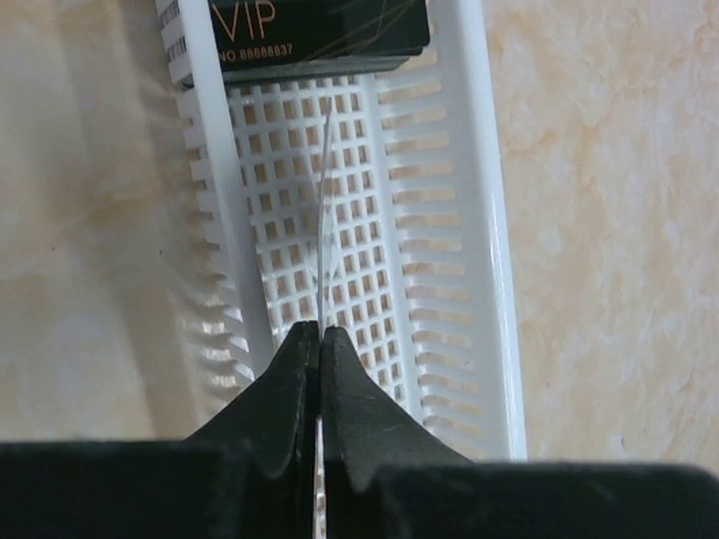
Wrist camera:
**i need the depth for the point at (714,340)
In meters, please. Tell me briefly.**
The scene depth at the point at (714,340) is 0.437 meters.

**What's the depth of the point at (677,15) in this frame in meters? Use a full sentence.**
The camera sees the point at (677,15) at a depth of 0.367 meters.

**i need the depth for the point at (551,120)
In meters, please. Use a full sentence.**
The estimated depth of the point at (551,120) from the camera is 0.296 meters.

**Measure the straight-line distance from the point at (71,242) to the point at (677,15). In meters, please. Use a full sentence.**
The point at (71,242) and the point at (677,15) are 0.373 meters apart.

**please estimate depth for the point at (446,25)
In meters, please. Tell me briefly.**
The scene depth at the point at (446,25) is 0.198 meters.

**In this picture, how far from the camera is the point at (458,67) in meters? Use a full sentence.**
In camera coordinates, the point at (458,67) has a depth of 0.198 meters.

